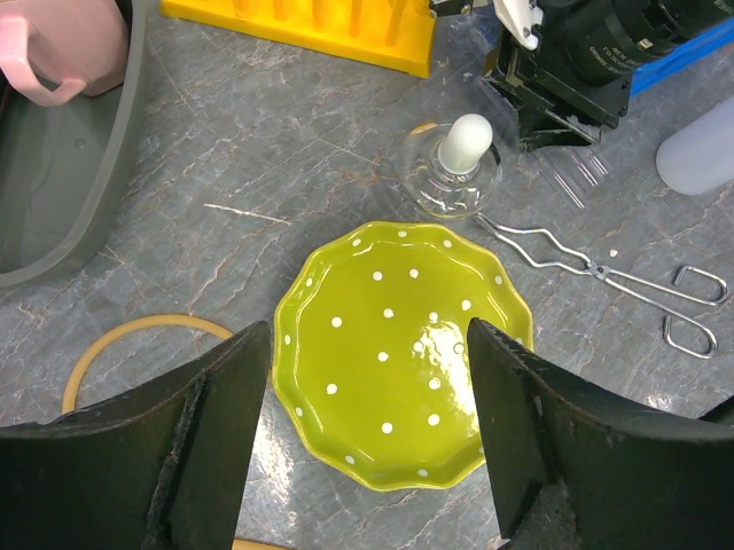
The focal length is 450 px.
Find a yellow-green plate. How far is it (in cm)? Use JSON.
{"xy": [373, 384], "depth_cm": 33.1}
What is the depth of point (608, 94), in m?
0.28
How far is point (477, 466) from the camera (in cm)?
31.2
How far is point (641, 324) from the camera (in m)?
0.37
